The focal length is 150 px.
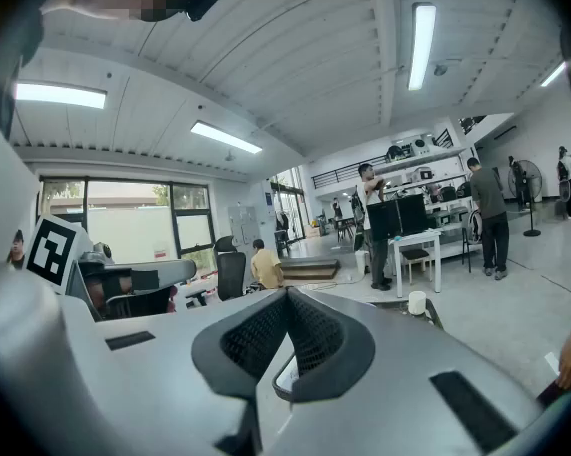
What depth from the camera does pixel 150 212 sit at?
2375mm

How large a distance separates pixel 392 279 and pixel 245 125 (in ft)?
11.07

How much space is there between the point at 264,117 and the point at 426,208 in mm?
2942

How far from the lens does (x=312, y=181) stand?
18.738 ft

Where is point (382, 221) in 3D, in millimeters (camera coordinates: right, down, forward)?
(1168, -64, 1623)

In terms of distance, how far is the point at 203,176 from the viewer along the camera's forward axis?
10.405ft

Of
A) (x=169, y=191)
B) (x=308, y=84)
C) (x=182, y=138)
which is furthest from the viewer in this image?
(x=169, y=191)

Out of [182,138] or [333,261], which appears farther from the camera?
[333,261]

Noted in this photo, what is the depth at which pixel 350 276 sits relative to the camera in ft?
8.61

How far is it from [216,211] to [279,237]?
2217mm

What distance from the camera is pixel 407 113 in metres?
1.95

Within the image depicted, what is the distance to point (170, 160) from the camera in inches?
94.70

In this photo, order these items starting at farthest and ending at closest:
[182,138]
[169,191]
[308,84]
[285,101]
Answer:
1. [169,191]
2. [182,138]
3. [285,101]
4. [308,84]

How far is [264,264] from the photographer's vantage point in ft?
8.43

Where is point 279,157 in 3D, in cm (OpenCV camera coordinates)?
(-15.5, -171.6, 343.6)

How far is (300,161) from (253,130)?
159.6 cm

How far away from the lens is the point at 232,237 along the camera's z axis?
5.162 feet

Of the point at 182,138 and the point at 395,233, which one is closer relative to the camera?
the point at 395,233

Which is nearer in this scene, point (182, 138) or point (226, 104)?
point (226, 104)

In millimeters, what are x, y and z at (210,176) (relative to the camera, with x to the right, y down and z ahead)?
(-1772, -1187, 3223)

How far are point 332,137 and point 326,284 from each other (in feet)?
9.90

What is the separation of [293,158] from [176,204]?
2.87 m

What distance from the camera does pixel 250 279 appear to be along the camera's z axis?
331.9cm
